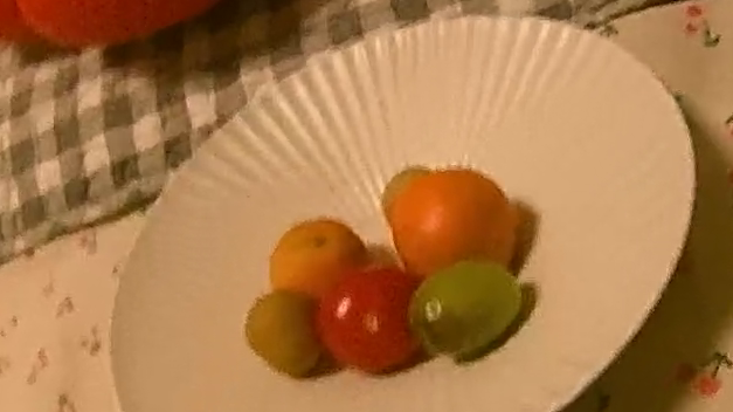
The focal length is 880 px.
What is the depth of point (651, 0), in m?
0.33
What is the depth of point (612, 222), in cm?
26.6
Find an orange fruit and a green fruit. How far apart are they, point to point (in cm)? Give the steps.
Orange fruit: at (451, 213), depth ≈ 27.8 cm
Green fruit: at (464, 308), depth ≈ 25.8 cm
Offset in the image plane ≈ 3.1 cm
Depth offset = 27.8 - 25.8 = 2.0 cm
Distance = √(offset in the image plane² + depth offset²) = √(3.1² + 2.0²) = 3.7 cm
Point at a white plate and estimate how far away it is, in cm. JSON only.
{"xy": [548, 107], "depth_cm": 30.9}
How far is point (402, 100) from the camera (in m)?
0.34
